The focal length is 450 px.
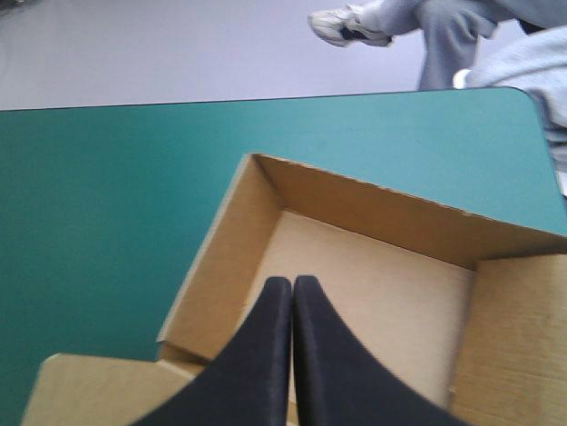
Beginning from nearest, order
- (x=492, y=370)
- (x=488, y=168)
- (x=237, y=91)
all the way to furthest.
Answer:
(x=492, y=370) < (x=488, y=168) < (x=237, y=91)

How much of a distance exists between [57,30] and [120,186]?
141.3 cm

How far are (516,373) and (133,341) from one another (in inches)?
13.53

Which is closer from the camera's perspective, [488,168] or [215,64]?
[488,168]

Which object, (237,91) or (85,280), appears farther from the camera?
(237,91)

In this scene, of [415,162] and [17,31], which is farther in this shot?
[17,31]

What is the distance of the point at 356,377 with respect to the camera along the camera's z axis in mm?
75

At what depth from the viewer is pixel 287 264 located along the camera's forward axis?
46.8cm

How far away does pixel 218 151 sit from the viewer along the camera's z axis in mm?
540

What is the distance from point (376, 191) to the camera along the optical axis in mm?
351

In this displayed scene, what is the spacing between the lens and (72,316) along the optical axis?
47.8 cm

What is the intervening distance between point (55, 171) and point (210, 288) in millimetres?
309

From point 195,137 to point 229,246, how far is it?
214mm

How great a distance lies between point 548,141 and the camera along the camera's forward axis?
1.717ft

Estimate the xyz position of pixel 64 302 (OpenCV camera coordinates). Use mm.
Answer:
(-232, 95, 485)

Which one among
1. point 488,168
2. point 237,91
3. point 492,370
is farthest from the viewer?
point 237,91

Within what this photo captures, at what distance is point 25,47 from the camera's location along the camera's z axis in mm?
1610

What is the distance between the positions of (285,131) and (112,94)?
3.687 feet

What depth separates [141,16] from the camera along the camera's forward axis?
1596 millimetres

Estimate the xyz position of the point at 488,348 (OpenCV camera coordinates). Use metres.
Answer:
(0.169, 0.111, 0.380)

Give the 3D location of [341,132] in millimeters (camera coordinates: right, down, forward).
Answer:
(69, -96, 526)

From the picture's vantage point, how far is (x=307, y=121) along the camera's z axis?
0.539 metres

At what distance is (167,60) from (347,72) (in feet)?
1.995
